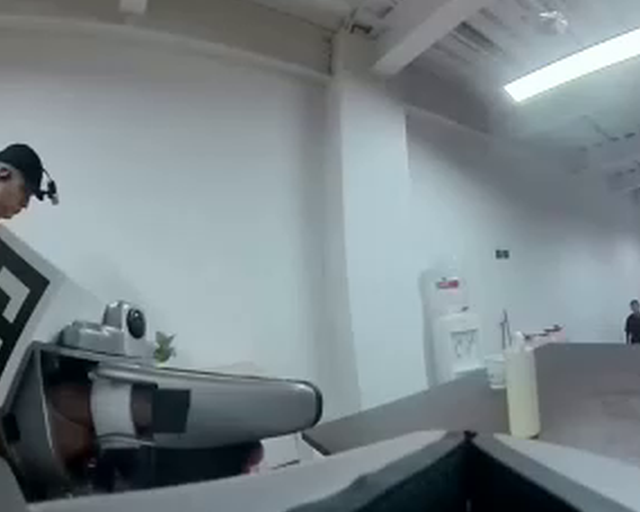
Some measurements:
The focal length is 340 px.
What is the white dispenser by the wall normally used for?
Dispensing drinking water
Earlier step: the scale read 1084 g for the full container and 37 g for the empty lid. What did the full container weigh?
1084 g
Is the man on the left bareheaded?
No, he's wearing a cap.
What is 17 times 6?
102
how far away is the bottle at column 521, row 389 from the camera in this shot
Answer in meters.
0.51
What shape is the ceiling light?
The ceiling light is a long, thin rectangle.
